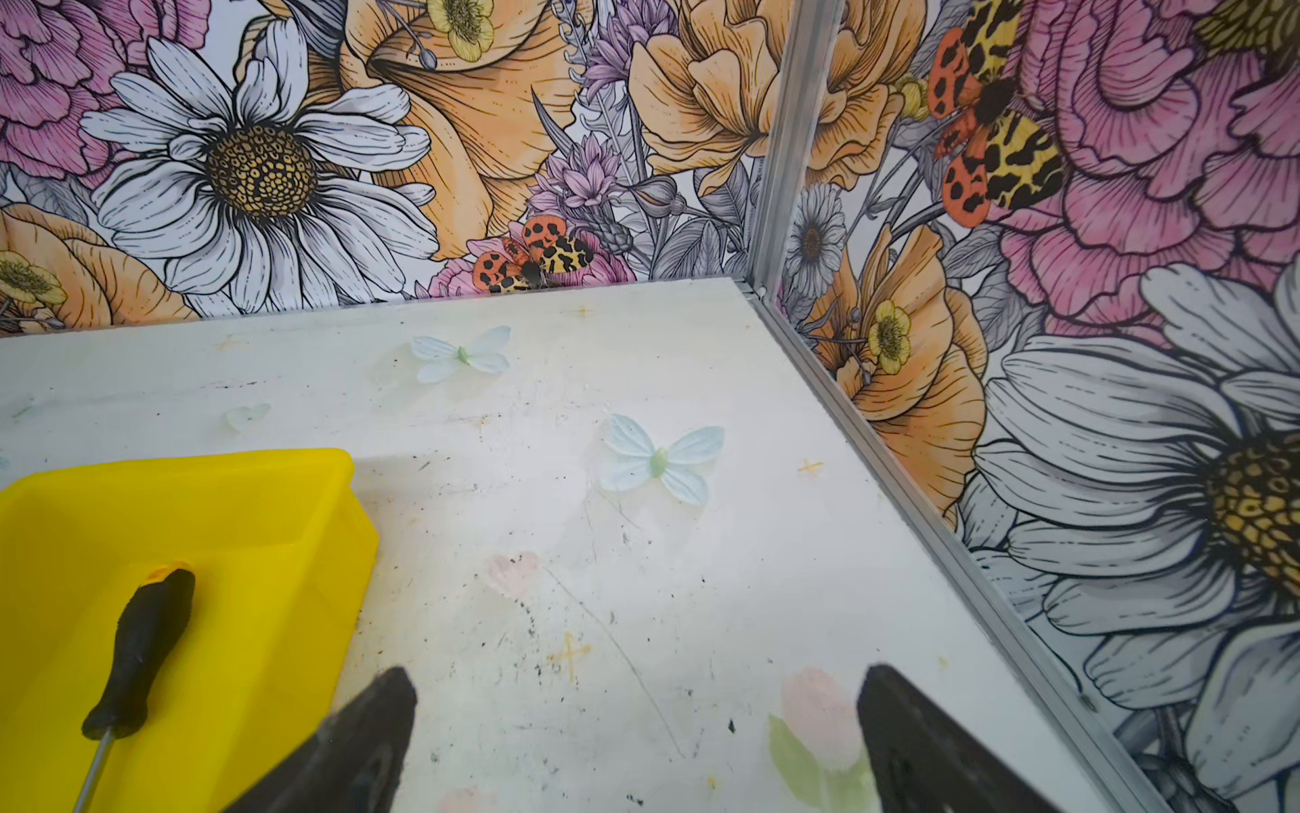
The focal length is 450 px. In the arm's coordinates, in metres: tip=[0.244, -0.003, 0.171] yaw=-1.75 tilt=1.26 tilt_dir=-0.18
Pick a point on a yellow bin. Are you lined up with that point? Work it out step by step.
Yellow bin: at (259, 517)
Spot straight below the gripper: below the image
Error right in the image ≈ -0.233 m
Error up in the image ≈ 0.136 m
Image right, in the arm's axes = (cos(yaw), sin(yaw)) = (cos(-1.75), sin(-1.75)) = (-0.178, -0.984)
Image up, in the arm's axes = (-sin(yaw), cos(yaw)) = (0.984, -0.178)
Move = error right × image right + error up × image up = -0.233 × (-0.178, -0.984) + 0.136 × (0.984, -0.178) = (0.175, 0.205) m
New position = tip + move = (0.244, -0.003) + (0.175, 0.205) = (0.419, 0.202) m
Length of the move = √(0.175² + 0.205²) = 0.270 m
Lined up (within 0.02 m)? 0.270 ≥ 0.02, so no
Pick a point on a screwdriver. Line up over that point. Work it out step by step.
Screwdriver: at (156, 616)
Spot straight below the gripper: below the image
Error right in the image ≈ -0.263 m
Error up in the image ≈ 0.080 m
Image right, in the arm's axes = (cos(yaw), sin(yaw)) = (cos(-1.75), sin(-1.75)) = (-0.178, -0.984)
Image up, in the arm's axes = (-sin(yaw), cos(yaw)) = (0.984, -0.178)
Move = error right × image right + error up × image up = -0.263 × (-0.178, -0.984) + 0.080 × (0.984, -0.178) = (0.126, 0.245) m
New position = tip + move = (0.244, -0.003) + (0.126, 0.245) = (0.370, 0.242) m
Length of the move = √(0.126² + 0.245²) = 0.276 m
Lined up to begin with (within 0.02 m)? 0.276 ≥ 0.02, so no
